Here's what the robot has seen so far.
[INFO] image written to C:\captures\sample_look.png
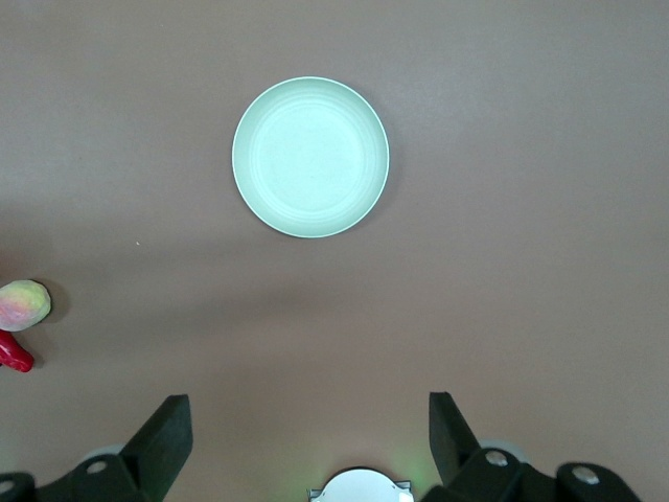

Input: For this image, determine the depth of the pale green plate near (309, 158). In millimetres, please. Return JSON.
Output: {"estimate_mm": 597}
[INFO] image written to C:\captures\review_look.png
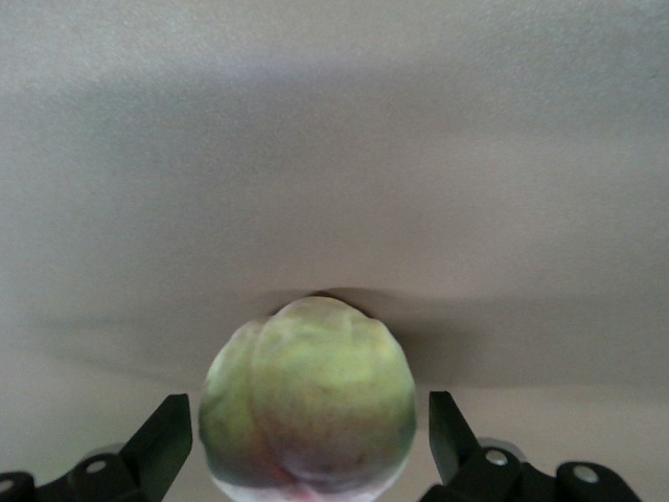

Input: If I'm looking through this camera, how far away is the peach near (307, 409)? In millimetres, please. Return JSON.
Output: {"estimate_mm": 124}
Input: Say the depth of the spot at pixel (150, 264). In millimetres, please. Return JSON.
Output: {"estimate_mm": 170}
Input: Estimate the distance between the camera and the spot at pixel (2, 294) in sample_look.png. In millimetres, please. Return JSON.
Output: {"estimate_mm": 597}
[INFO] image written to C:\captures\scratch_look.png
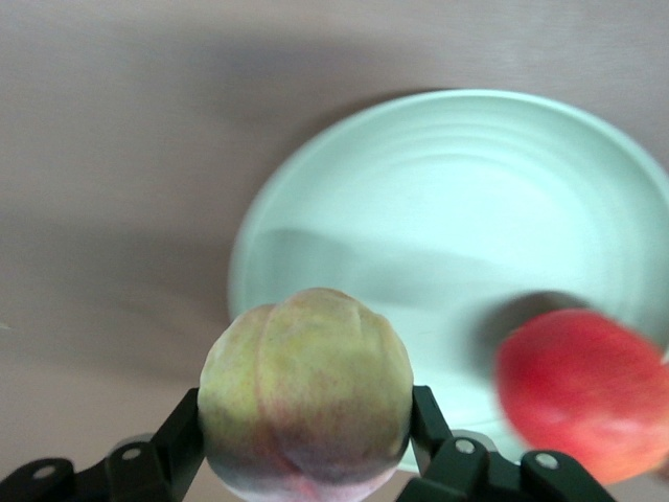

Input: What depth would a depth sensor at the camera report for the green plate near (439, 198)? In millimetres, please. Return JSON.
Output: {"estimate_mm": 203}
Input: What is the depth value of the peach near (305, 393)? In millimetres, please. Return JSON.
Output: {"estimate_mm": 131}
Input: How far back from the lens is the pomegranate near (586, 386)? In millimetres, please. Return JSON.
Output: {"estimate_mm": 179}
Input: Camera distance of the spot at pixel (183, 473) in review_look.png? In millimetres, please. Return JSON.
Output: {"estimate_mm": 224}
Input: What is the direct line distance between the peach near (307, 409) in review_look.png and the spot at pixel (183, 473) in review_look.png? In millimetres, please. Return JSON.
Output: {"estimate_mm": 147}
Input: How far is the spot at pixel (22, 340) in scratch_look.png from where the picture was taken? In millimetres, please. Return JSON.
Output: {"estimate_mm": 287}
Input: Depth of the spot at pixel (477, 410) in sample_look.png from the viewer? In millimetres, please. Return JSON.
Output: {"estimate_mm": 682}
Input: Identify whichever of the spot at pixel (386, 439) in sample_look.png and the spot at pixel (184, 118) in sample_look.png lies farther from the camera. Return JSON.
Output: {"estimate": "spot at pixel (386, 439) in sample_look.png"}
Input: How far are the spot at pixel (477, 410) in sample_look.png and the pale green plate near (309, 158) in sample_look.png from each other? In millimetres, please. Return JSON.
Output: {"estimate_mm": 499}
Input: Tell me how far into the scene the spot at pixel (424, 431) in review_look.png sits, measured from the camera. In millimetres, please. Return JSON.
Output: {"estimate_mm": 188}
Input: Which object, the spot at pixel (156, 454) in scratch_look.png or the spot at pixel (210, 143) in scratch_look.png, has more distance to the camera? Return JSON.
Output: {"estimate": "spot at pixel (210, 143) in scratch_look.png"}
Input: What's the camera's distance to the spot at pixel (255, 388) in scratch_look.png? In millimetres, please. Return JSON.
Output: {"estimate_mm": 134}
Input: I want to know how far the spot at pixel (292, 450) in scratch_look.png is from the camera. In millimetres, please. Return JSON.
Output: {"estimate_mm": 127}
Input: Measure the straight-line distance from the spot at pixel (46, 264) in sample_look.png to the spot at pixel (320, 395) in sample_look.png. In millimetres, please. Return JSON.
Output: {"estimate_mm": 496}
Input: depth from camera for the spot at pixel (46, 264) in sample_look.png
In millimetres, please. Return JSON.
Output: {"estimate_mm": 647}
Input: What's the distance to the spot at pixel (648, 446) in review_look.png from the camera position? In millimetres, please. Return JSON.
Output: {"estimate_mm": 172}
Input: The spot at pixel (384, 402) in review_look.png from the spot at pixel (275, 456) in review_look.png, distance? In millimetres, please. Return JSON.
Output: {"estimate_mm": 38}
